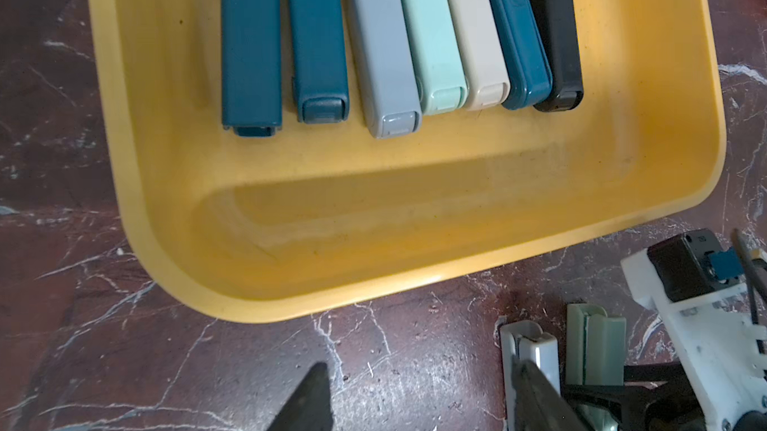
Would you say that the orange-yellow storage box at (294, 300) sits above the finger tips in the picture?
Yes.
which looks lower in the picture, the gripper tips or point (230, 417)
Point (230, 417).
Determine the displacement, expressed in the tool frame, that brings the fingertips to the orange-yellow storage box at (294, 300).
50 millimeters left, then 24 millimeters down, then 48 millimeters forward.
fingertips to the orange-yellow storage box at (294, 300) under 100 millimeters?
Yes.
